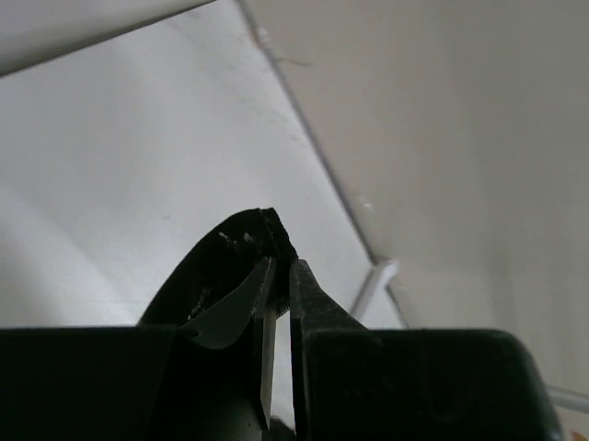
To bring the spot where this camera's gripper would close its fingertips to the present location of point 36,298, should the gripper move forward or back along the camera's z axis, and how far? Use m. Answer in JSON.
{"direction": "forward", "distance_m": 0.150}

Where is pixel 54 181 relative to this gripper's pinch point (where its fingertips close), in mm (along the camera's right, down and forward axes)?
(-209, -55, 166)

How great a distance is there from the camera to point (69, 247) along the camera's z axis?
32.0 cm

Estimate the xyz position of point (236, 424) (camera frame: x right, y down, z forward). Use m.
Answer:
(-0.012, 0.038, 0.068)

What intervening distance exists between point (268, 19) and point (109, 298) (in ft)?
1.29

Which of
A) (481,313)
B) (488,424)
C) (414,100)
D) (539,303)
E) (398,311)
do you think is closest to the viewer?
(488,424)

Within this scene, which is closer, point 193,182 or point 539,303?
point 193,182

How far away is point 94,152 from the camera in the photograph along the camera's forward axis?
1.118 ft

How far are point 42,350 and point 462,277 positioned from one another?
679 mm

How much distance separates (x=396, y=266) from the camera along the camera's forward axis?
2.254 ft

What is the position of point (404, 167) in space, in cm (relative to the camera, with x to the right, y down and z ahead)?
(15.9, -8.6, 53.3)

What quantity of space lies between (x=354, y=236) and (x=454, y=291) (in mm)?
214

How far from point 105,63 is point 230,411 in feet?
1.28

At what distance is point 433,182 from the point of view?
527mm

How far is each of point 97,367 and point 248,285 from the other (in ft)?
0.25

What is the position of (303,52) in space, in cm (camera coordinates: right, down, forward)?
(0.8, -23.4, 48.4)

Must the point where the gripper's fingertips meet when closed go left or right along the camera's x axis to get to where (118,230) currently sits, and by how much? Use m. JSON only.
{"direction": "left", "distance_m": 0.170}

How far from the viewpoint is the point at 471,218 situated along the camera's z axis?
53.9 centimetres

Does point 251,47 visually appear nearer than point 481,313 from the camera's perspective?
Yes

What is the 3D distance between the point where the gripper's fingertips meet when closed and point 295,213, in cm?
38.9

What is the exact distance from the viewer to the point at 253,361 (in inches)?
2.89

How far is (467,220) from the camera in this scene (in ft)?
1.79

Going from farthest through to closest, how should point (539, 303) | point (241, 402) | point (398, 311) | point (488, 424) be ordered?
point (398, 311), point (539, 303), point (241, 402), point (488, 424)

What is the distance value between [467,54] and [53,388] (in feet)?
1.54

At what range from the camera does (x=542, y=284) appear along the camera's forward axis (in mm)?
562

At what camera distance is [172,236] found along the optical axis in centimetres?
39.3

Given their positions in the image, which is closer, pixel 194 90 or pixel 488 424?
pixel 488 424
